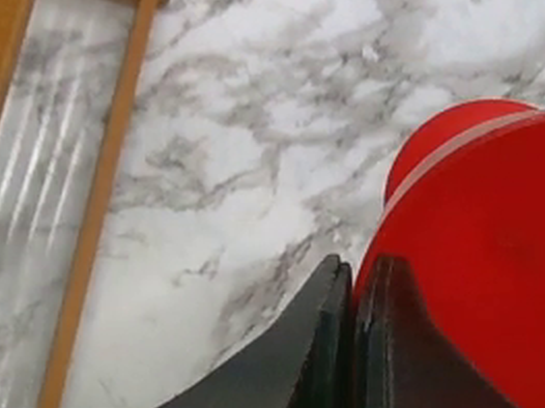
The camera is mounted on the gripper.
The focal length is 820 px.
Is it the case that the surface at column 243, row 189 lies farther from the camera than the surface at column 334, row 272? (Y/N)
Y
How far away from the viewer does the surface at column 483, row 210 sit (meters)? Digits only.
0.156
Which is closer: the surface at column 156, row 324, the surface at column 197, row 390?
surface at column 197, row 390
Determine the distance from the surface at column 243, row 189 to the surface at column 334, row 272. Answer in meters. Digits only.
0.337
What's the z-distance of the surface at column 214, row 52 from the camera (meters)? Digits only.
0.483
How far is the surface at column 197, row 390 to the surface at column 483, row 210 (meters)? Digits only.
0.085
How far is it from the surface at column 214, row 52 over to the surface at column 156, row 324 (meters)? Digits only.
0.159
